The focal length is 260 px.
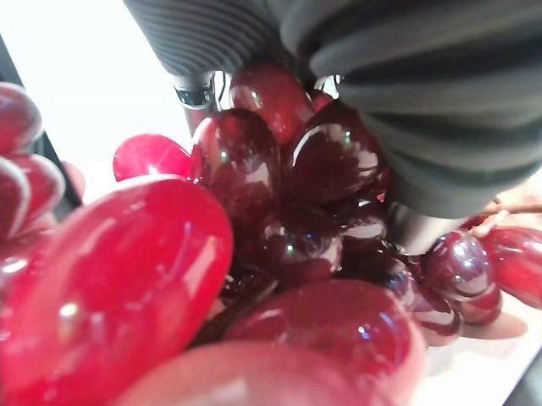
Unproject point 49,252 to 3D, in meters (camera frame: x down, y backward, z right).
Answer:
(0.008, -0.060, -0.051)

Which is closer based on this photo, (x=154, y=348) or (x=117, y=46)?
(x=154, y=348)

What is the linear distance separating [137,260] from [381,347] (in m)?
0.062

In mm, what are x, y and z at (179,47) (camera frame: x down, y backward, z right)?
(-49, -76, -28)

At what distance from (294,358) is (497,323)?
0.341ft

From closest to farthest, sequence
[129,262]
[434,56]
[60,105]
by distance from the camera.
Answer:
[434,56] → [129,262] → [60,105]

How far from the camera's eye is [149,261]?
64 millimetres

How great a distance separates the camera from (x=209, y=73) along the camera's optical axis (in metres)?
0.089

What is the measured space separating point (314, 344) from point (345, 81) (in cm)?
6.3

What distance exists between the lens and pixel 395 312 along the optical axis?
69 mm

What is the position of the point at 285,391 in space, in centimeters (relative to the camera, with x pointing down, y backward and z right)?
(3.6, -5.5, 0.2)

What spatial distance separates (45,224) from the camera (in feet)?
0.273

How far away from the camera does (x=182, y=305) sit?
0.070 m

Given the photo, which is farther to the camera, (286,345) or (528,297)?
(528,297)

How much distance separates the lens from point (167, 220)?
6.4cm

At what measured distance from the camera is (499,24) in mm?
31

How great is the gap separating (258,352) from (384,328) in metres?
0.032

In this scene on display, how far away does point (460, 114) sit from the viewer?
4.3 centimetres

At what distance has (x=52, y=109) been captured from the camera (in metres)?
0.118

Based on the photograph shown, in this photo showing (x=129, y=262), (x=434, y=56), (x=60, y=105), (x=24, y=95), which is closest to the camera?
(x=434, y=56)

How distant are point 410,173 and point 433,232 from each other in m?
0.022

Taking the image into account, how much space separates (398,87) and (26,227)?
4.16 inches

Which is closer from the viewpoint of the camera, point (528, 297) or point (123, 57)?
point (528, 297)
